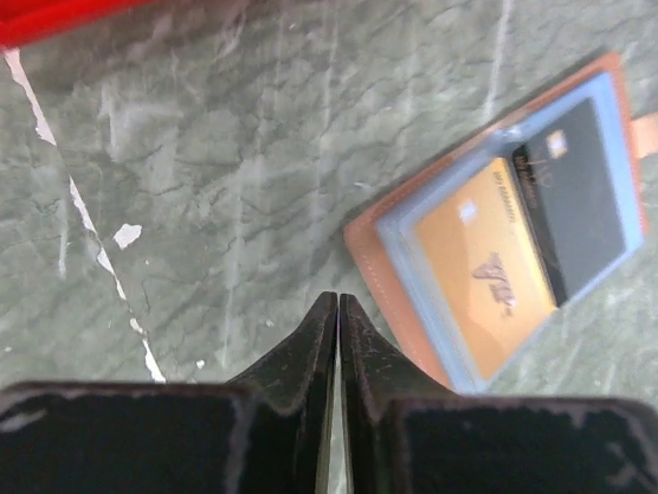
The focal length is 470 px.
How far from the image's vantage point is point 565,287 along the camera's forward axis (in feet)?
0.722

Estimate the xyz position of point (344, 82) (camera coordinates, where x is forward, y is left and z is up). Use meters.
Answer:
(0.169, -0.006, 0.060)

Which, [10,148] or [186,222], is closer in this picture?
[10,148]

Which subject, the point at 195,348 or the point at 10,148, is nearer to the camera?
the point at 10,148

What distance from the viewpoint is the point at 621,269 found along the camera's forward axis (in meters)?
0.256

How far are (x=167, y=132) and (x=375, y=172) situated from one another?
7.8 centimetres

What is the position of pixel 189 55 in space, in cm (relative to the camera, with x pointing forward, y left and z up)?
(14.7, 4.4, 6.1)

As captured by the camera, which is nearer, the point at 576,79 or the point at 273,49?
the point at 273,49

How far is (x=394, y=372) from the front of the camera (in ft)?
0.271

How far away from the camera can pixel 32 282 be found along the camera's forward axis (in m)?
0.144

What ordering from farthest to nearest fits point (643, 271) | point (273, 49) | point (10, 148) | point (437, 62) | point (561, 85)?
point (643, 271), point (561, 85), point (437, 62), point (273, 49), point (10, 148)

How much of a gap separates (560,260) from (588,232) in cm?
2.2

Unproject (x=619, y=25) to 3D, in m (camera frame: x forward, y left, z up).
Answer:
(0.215, -0.139, 0.106)

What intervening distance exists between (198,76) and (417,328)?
0.128 meters

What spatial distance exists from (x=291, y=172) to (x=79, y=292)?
0.080 m

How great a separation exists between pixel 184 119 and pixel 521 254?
14.8cm

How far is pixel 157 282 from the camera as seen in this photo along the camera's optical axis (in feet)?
0.521

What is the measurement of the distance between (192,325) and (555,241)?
0.533 feet

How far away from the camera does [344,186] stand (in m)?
0.178

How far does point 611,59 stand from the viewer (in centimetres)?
21.7

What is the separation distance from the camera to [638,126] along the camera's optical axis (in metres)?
0.230

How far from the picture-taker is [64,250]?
0.477 feet

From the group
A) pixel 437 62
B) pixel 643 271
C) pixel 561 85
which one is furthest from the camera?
pixel 643 271
